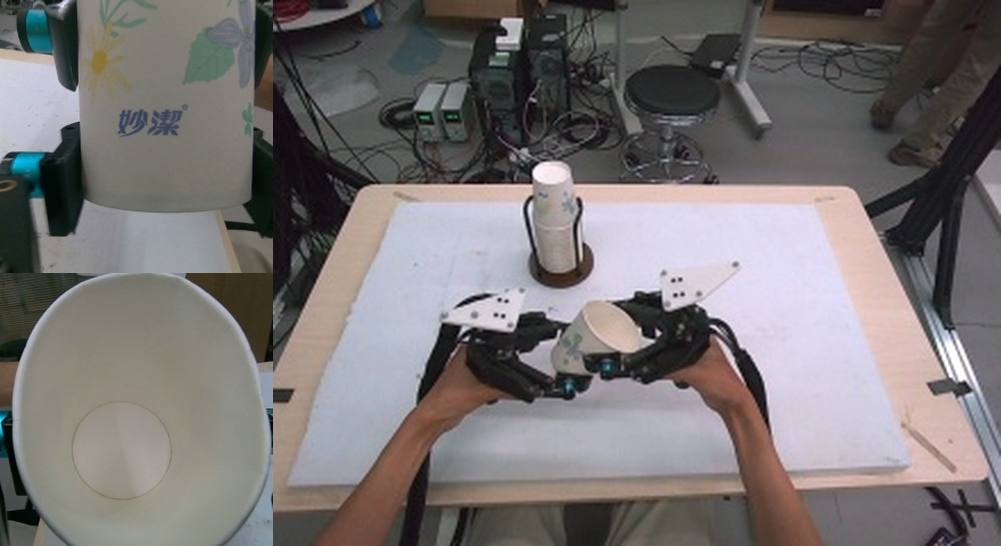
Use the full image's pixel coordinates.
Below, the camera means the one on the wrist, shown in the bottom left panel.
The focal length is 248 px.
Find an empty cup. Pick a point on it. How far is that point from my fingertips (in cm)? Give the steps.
Where the fingertips would meet: pixel (127, 428), depth: about 11.2 cm
Empty cup: pixel (123, 448), depth: about 11.4 cm
Ahead = object depth - fingertip depth = 11.4 - 11.2 = 0.2 cm
Right of the fingertips: about -0.2 cm
Down from the fingertips: about 1.0 cm
Distance = sqrt(ahead^2 + right^2 + down^2) = sqrt(0.2^2 + (-0.2)^2 + 1.0^2) = 1.0 cm
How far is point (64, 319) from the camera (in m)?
0.07
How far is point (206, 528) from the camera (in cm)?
6.8
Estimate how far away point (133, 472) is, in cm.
11.0
